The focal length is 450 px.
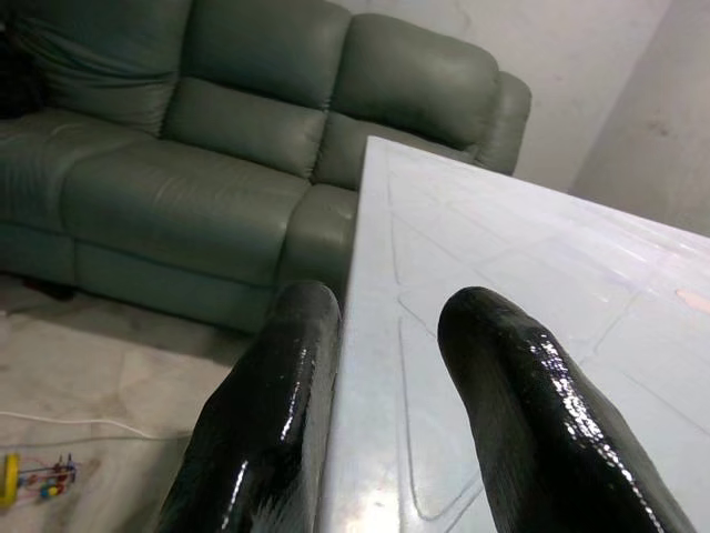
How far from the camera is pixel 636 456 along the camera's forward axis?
58mm

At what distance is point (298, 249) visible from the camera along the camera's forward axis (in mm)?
986

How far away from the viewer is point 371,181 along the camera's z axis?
0.528m

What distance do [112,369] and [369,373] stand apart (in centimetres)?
97.3

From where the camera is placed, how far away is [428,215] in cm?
47.3

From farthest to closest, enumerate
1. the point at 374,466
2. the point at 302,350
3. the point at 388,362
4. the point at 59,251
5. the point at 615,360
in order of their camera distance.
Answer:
the point at 59,251 → the point at 615,360 → the point at 388,362 → the point at 374,466 → the point at 302,350

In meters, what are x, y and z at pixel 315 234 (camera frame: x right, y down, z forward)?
(-0.103, -0.070, 0.998)

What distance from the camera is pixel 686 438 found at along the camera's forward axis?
0.245m

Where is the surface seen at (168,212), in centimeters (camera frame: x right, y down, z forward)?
(-41.6, -11.5, 95.6)

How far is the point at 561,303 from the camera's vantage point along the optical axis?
0.364 meters

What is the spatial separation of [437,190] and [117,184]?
2.387ft

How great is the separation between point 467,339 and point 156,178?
41.09 inches

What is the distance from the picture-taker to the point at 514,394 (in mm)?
67

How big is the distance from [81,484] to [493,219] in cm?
83.6

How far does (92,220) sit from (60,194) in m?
0.079

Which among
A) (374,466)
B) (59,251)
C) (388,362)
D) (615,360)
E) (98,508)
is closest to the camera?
(374,466)

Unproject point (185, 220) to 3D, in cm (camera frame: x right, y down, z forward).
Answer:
(-38.0, -9.9, 96.1)

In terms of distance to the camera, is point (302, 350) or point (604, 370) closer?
point (302, 350)

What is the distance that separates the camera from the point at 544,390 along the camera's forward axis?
0.064 m

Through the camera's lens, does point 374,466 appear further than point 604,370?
No

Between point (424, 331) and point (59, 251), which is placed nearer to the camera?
point (424, 331)

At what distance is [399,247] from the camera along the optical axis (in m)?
0.370

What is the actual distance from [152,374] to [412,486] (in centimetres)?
99.1
